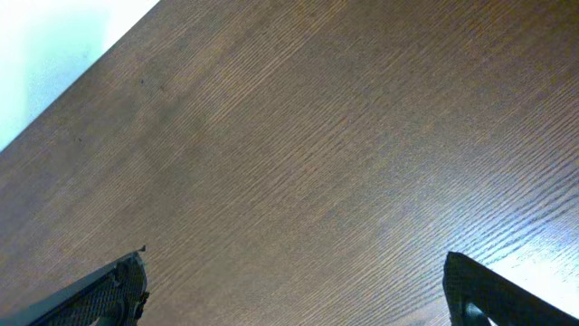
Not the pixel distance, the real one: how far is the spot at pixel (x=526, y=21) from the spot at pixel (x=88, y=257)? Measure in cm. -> 49.5 cm
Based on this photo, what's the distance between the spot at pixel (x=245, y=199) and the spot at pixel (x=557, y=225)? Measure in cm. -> 28.2 cm
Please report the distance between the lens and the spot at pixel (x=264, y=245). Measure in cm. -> 28.9 cm
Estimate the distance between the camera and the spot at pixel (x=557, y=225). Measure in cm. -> 25.4 cm
